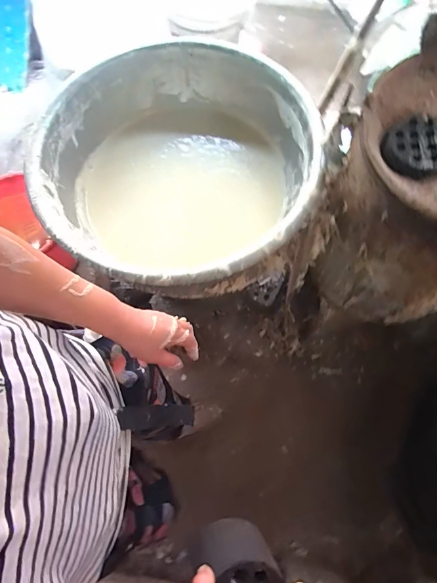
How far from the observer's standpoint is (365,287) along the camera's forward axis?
82.8 centimetres

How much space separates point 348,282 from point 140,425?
0.564 m

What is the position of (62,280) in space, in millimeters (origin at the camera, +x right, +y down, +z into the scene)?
(-171, -12, 420)

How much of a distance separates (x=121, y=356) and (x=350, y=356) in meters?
0.939

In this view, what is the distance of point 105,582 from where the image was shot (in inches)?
38.31

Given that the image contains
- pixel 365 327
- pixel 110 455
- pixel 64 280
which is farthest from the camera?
pixel 365 327

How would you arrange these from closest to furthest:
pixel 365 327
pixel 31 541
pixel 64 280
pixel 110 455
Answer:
pixel 31 541, pixel 110 455, pixel 64 280, pixel 365 327

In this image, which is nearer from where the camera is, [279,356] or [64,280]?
[64,280]

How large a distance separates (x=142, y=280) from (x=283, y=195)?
15.99 inches

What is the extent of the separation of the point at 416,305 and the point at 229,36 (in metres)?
0.815

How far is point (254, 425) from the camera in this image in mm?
1277

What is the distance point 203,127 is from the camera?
39.99 inches

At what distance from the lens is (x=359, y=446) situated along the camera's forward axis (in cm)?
119.1

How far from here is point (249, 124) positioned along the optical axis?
0.971m

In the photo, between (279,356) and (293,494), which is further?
(279,356)

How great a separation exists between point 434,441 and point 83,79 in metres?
1.309

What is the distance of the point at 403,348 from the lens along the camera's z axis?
1252 millimetres

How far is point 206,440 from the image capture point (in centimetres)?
127.0

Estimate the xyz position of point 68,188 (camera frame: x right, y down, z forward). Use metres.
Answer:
(-0.333, -0.229, 0.854)

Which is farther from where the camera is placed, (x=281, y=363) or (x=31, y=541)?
(x=281, y=363)

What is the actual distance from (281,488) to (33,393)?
1.143m

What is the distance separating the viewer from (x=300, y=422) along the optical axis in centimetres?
126.7

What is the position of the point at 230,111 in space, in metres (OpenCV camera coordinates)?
(0.030, -0.452, 0.966)
